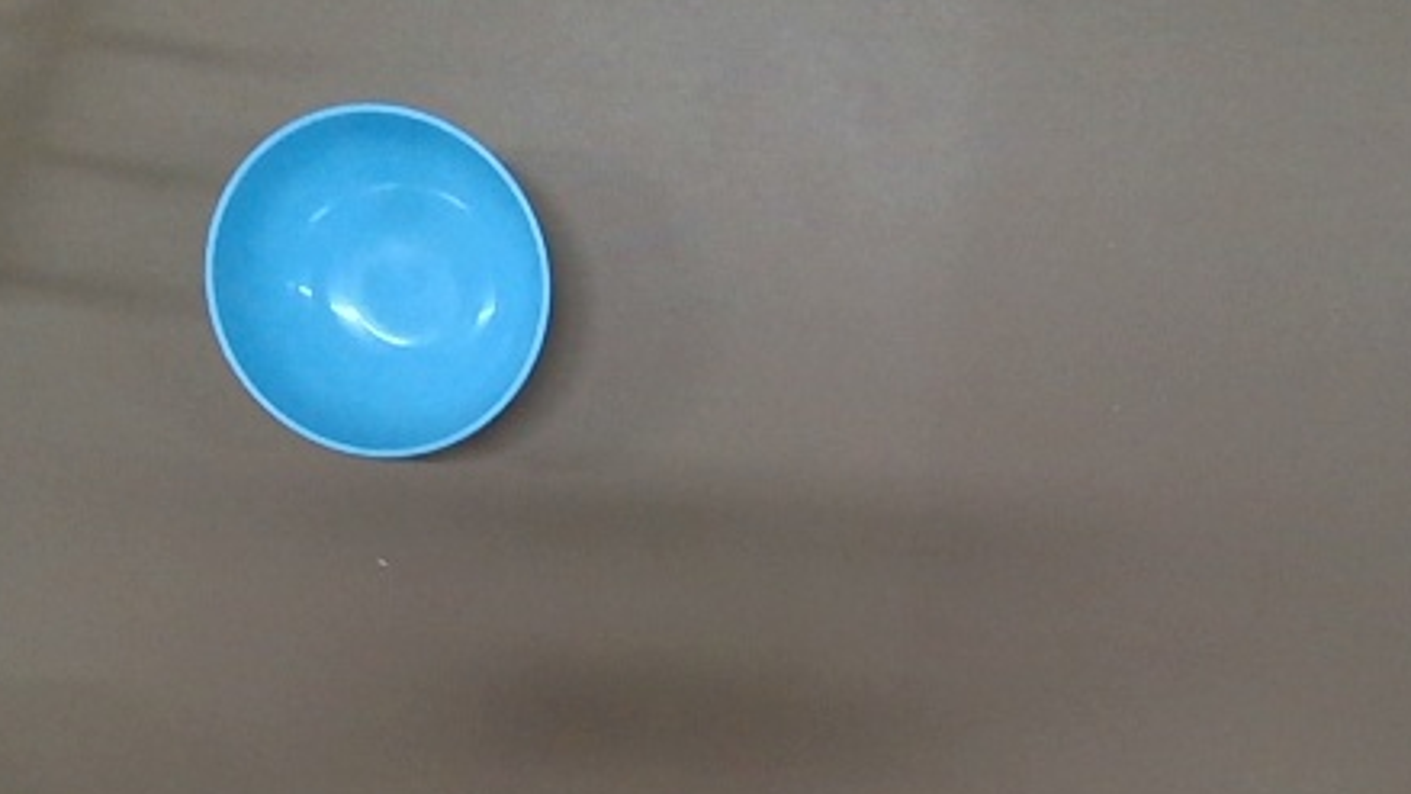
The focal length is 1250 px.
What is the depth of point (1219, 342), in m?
0.533
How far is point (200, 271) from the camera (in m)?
0.538
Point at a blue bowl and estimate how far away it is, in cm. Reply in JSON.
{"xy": [374, 249], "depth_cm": 52.0}
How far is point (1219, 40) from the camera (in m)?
0.508
